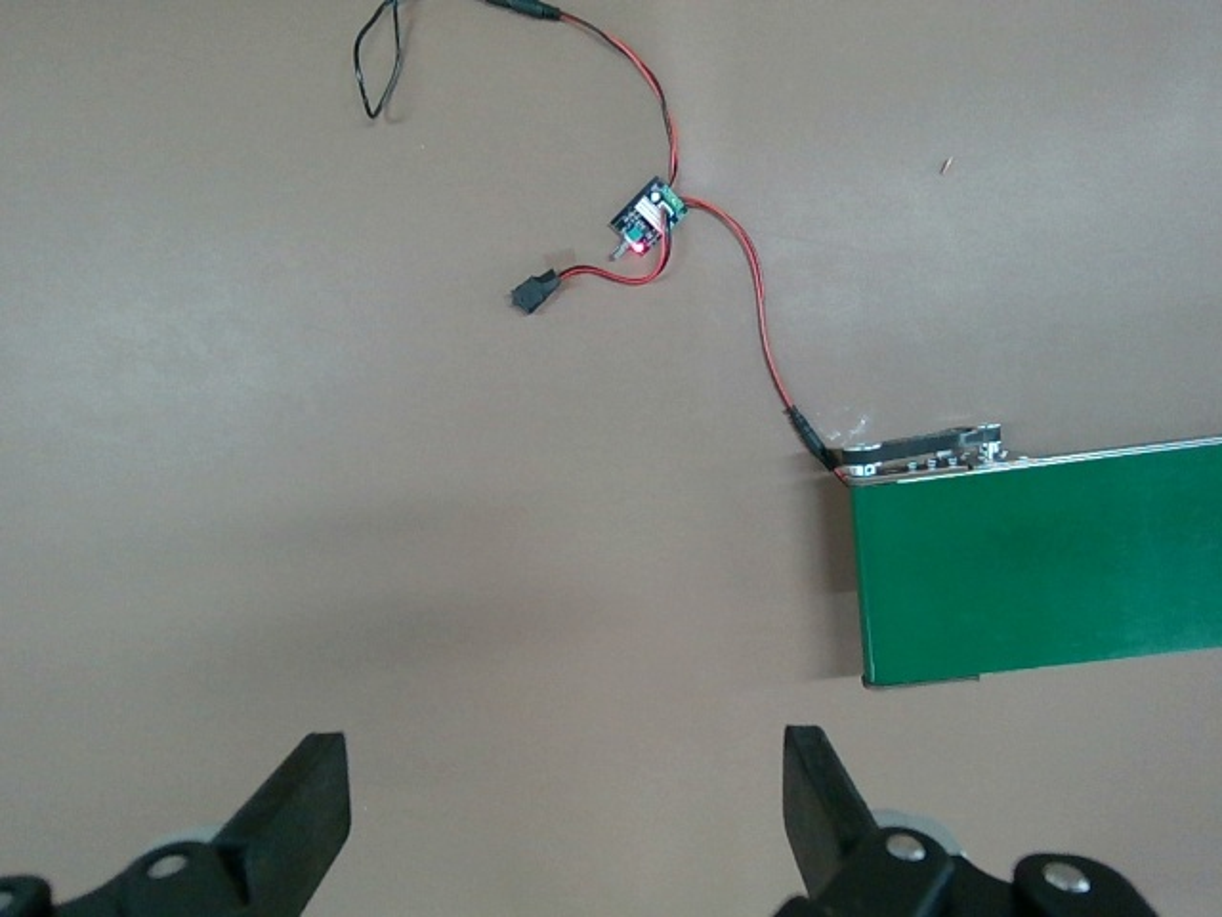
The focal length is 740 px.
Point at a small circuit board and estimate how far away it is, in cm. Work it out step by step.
Location: (655, 211)
Edge pixels: (610, 256), (673, 193)
Span in the image = sqrt((673 - 610)**2 + (256 - 193)**2) = 89 px
Real span ~ 6.6 cm
Depth = focal length * real span / span in the image = 740 * 6.6 / 89 = 54.9 cm
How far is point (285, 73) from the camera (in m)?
0.551
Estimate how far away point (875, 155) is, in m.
0.550
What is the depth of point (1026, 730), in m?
0.609
